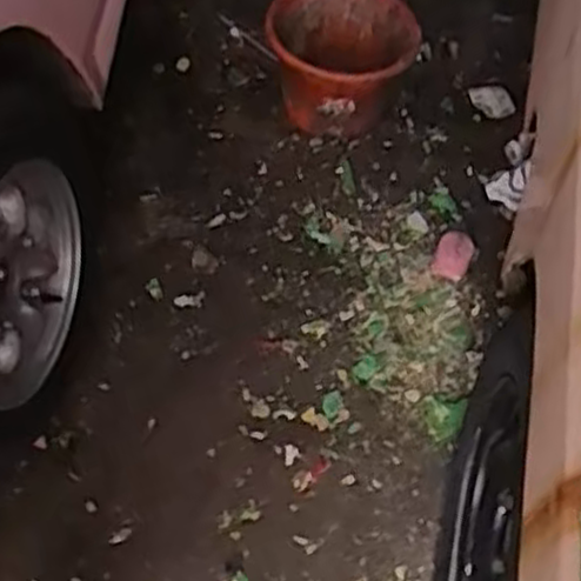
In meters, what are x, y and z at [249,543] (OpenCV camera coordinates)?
(-0.059, 0.367, 1.291)

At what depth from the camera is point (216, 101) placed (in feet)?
5.528

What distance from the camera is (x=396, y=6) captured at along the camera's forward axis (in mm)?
1600

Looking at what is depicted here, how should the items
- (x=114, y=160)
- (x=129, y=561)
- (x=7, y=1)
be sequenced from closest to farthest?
1. (x=7, y=1)
2. (x=129, y=561)
3. (x=114, y=160)

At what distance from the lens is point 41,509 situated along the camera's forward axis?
1.297 meters

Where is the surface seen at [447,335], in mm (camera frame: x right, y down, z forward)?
(258, 75, 1464)

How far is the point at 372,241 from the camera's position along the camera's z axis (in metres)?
1.553

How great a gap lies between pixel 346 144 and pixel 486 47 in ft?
1.215

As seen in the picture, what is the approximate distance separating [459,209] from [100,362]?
2.217 feet

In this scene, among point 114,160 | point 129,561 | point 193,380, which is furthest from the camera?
point 114,160

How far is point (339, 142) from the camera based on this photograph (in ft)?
5.382

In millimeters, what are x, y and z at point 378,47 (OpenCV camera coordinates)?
(160, -444, 1641)

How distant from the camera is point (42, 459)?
1.337 metres

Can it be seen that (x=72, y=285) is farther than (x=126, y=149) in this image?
No

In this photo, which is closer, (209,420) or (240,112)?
(209,420)

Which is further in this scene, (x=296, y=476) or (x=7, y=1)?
(x=296, y=476)

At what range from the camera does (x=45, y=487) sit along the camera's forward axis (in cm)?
131.5

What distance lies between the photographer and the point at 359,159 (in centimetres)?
163.9

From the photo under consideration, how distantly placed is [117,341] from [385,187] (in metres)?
0.555

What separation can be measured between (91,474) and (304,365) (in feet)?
1.197

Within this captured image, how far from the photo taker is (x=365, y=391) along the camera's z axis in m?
1.405

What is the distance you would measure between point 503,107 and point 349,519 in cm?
87.1

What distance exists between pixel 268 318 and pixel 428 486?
375mm
